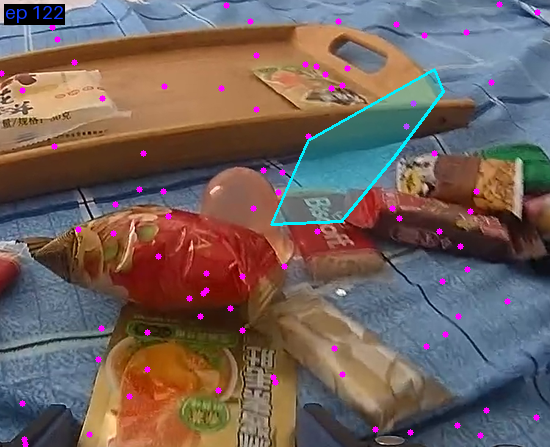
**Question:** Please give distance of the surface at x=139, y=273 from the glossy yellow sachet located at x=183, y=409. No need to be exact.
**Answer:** 5 cm or so.

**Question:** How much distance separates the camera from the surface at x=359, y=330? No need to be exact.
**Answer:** Looks like 18 cm.

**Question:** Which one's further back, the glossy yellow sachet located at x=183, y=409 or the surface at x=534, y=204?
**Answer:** The surface at x=534, y=204, by depth.

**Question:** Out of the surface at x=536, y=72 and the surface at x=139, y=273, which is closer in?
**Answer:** The surface at x=139, y=273 is closer to the camera.

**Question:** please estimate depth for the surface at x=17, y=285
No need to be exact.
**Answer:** 21 cm from the camera.

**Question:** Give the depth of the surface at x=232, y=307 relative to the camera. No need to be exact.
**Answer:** Somewhere near 19 cm.

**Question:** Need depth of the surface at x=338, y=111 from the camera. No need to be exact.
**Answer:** 33 cm, roughly.

